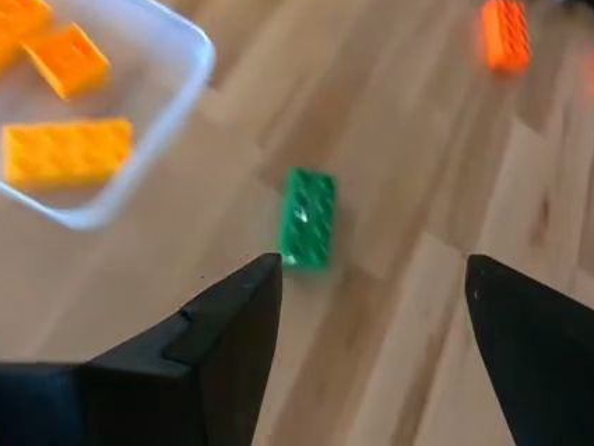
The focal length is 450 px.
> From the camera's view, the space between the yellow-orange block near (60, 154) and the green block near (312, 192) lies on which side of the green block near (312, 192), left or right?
left
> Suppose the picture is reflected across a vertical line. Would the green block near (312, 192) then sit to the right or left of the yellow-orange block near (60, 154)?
left
